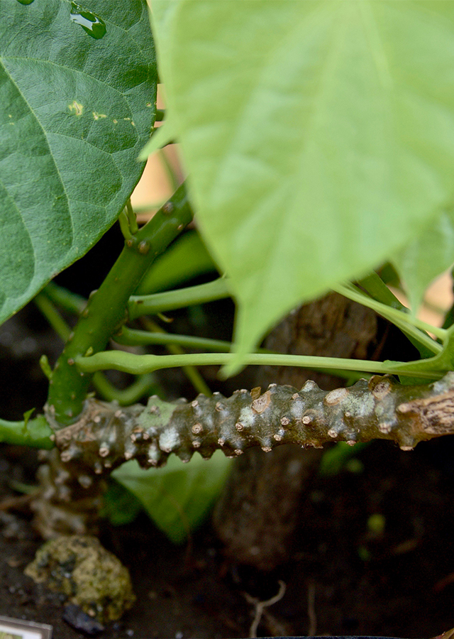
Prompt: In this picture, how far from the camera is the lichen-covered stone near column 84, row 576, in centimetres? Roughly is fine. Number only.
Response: 21

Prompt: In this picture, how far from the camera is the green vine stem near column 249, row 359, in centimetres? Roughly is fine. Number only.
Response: 15

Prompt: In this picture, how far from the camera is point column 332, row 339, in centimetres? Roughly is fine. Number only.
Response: 22

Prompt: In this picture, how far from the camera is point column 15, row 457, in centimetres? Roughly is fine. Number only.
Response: 28

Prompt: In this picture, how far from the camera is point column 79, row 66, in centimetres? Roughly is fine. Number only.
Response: 16

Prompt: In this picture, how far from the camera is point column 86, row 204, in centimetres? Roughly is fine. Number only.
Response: 16

